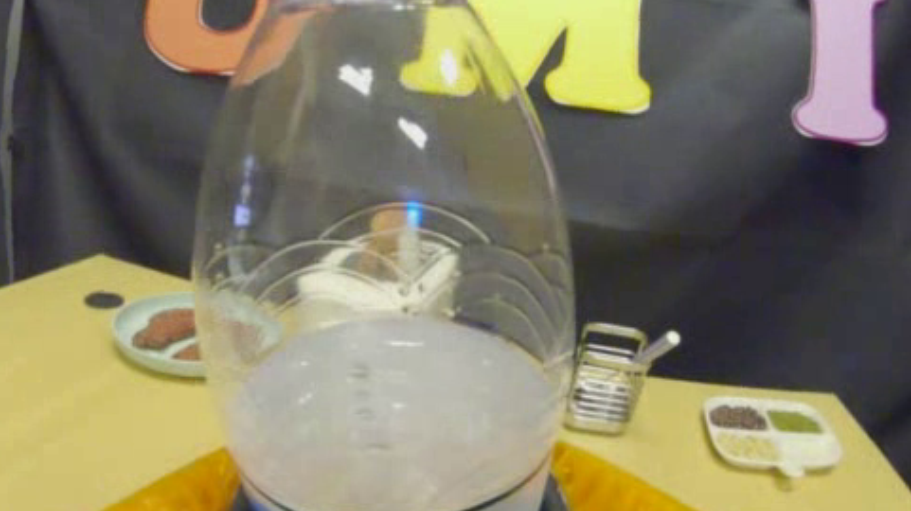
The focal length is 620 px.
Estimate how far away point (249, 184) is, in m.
0.089
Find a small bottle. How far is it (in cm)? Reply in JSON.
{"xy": [381, 239], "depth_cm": 8.5}
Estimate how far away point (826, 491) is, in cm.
43.2
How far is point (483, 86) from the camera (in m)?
0.090
